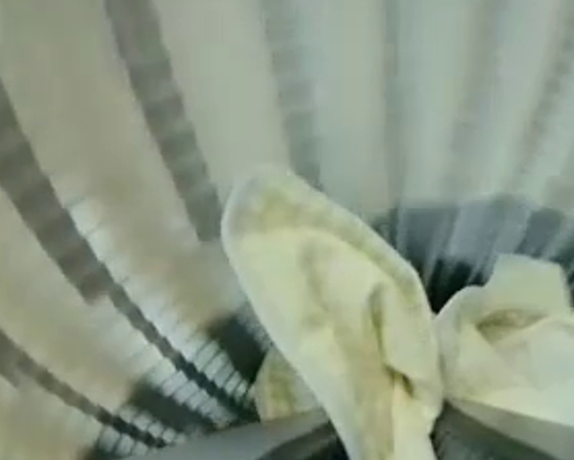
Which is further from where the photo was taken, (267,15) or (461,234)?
(461,234)

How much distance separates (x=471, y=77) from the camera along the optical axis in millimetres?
99

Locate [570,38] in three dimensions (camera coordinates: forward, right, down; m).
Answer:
(0.078, 0.105, -0.082)

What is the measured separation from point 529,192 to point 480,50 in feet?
0.28

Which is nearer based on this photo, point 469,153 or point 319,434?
point 319,434

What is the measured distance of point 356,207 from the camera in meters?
0.13

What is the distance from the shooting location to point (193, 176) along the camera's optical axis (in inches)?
3.92

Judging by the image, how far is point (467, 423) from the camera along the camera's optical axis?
68 millimetres

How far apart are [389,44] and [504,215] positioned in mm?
118

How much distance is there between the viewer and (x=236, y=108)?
0.09 meters

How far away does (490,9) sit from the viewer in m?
0.08

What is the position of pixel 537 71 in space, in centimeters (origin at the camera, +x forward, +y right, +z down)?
(9.1, 9.7, -6.9)

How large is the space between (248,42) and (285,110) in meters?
0.02

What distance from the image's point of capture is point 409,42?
92 mm

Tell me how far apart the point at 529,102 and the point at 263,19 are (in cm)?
11.2

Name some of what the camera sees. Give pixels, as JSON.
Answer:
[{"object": "cloth", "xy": [354, 335]}]

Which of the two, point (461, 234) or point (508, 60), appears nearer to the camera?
point (508, 60)

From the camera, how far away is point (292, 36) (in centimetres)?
8.6
